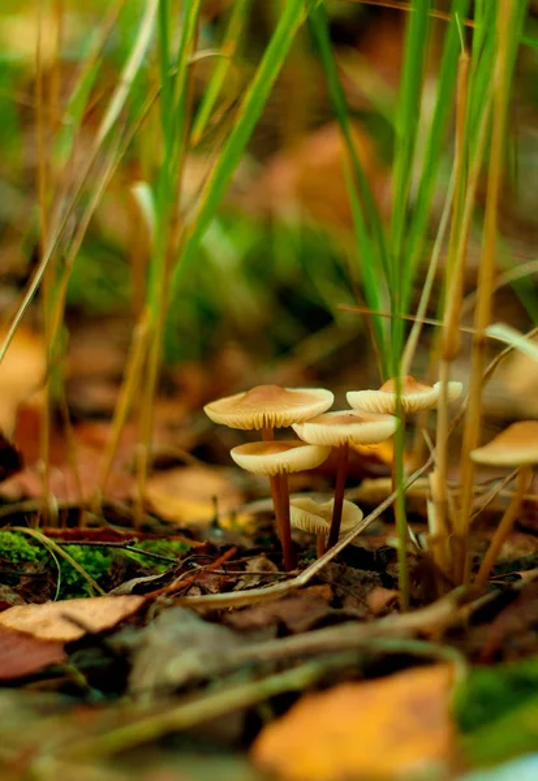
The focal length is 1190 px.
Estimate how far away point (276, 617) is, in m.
0.22
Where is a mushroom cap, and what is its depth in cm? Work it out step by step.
Location: (269, 406)
Edges: (206, 413), (332, 400)
Size in the image = sqrt((332 - 206)**2 + (413 - 400)**2) = 127 px
Real size ~ 2.6 cm
Depth = focal length * real size / size in the image = 1190 * 2.6 / 127 = 24.4 cm
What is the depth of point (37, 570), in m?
0.26
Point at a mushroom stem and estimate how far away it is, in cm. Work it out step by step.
Location: (280, 508)
Edges: (267, 426), (291, 569)
Size in the image = sqrt((291 - 267)**2 + (569 - 426)**2) = 145 px
Real size ~ 3.0 cm
Depth = focal length * real size / size in the image = 1190 * 3.0 / 145 = 24.6 cm
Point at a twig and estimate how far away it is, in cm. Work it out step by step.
Location: (202, 708)
Edges: (61, 755), (351, 659)
Size in the image = sqrt((351 - 61)**2 + (755 - 659)**2) = 305 px
Real size ~ 4.7 cm
Depth = focal length * real size / size in the image = 1190 * 4.7 / 305 = 18.3 cm
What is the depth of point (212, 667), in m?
0.20
